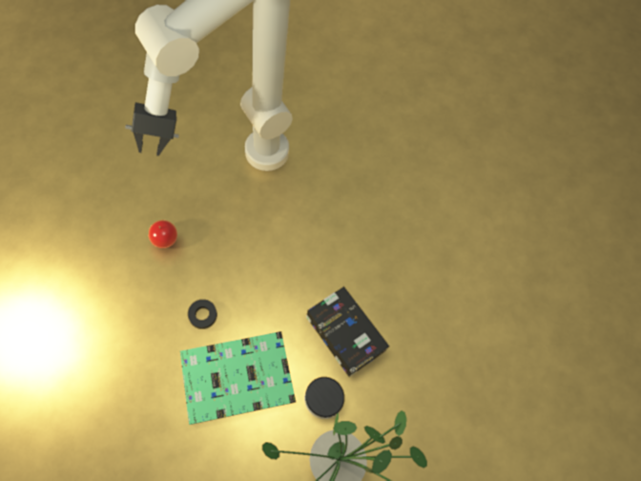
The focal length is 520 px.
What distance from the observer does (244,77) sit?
1.488 meters

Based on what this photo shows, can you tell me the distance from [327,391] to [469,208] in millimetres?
602

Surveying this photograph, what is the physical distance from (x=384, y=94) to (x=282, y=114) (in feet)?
1.405

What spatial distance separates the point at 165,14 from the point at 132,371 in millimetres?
745

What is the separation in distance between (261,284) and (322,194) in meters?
0.293

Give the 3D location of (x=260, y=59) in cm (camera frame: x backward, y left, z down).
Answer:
(-104.3, 12.1, -36.6)

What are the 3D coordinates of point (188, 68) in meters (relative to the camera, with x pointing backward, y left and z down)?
(-1.000, 0.259, -0.338)

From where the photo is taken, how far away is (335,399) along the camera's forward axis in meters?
1.102

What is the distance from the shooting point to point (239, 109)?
1.441 m

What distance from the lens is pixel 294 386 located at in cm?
113.9

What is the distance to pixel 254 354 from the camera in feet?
3.774

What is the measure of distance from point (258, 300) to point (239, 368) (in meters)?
0.167

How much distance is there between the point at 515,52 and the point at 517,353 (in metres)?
0.913

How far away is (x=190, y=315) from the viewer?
1.166 meters

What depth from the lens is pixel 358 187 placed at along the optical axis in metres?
1.364

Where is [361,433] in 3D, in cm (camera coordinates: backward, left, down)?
(-111.2, -8.7, 41.0)

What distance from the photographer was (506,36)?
1.626m

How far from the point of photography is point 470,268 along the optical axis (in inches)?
50.91

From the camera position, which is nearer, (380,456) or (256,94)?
(380,456)
